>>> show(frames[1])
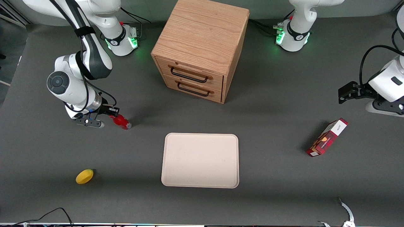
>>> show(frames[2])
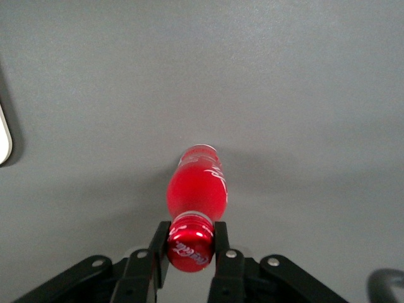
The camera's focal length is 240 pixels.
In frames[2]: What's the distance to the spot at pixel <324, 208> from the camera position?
0.316 metres.
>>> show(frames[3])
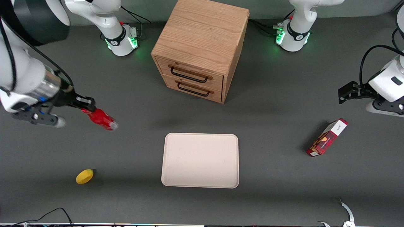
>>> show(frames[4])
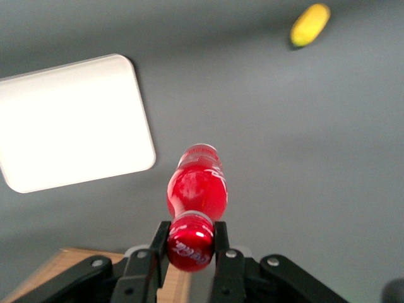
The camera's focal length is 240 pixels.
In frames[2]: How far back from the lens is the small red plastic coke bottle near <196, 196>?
0.163 metres.
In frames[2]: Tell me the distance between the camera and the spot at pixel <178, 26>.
0.268 metres.
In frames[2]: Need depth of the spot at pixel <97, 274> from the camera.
0.101 metres.
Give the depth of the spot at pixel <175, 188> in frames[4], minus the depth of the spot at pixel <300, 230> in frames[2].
-0.139 metres.
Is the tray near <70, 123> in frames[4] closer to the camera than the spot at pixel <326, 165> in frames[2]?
No.
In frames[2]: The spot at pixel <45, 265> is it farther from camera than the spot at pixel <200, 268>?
Yes.
